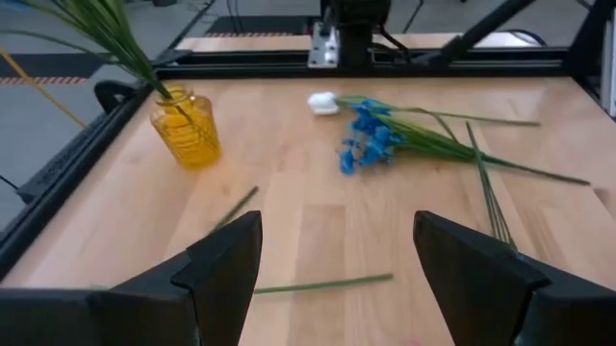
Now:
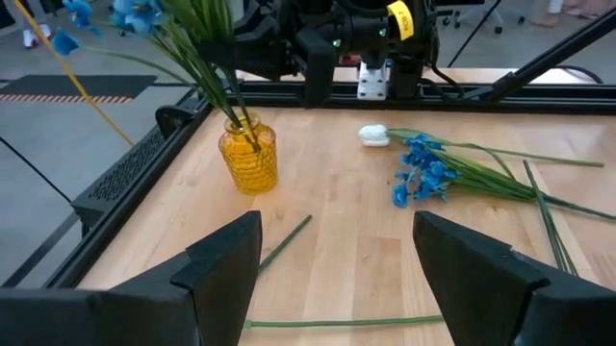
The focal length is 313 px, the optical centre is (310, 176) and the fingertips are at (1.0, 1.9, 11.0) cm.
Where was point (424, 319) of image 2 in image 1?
[364, 280]
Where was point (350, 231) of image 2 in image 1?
[297, 199]
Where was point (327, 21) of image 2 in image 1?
out of view
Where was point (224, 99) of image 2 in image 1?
[153, 72]
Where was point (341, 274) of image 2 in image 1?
[285, 242]
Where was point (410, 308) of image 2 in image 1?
[351, 270]
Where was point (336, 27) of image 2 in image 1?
out of view
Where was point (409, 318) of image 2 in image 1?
[350, 280]
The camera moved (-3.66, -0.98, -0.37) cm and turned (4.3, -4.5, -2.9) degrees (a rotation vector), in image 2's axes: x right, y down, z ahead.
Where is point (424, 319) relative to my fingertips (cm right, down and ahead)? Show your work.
Match in image 1: (364, 280)
Lens distortion: small
With the camera's turn undone = (364, 280) rotated by (-4.3, 4.5, 2.9) degrees = (385, 312)
Shift in x = 385 − 424 = -39 px
Pixels from centre = 385 − 310 = 75 px
Depth = (focal length × move right − pixels from centre × move ahead) ÷ shift = (313 × (-3.66) − 75 × (-0.37)) ÷ (-39) = (-1145.58 − (-27.75)) ÷ (-39) = -1117.83 ÷ (-39) = 28.7 cm
Right of the camera ≈ 10.6 cm
Down from the camera ≈ 13.3 cm
Offset = (right, down, depth) − fingertips = (10.6, 13.3, 28.7) − (1.0, 1.9, 11.0) = (9.6, 11.4, 17.7) cm
Between the fingers? no
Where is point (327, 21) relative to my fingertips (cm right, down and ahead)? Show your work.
Match in image 1: out of view, so can't triangulate
Depth by eye ≈ 30.8 cm
Right of the camera ≈ 1.7 cm
Down from the camera ≈ -15.4 cm
Offset = (right, down, depth) − fingertips = (1.7, -15.4, 30.8) − (1.0, 1.9, 11.0) = (0.7, -17.3, 19.8) cm
Between the fingers? no
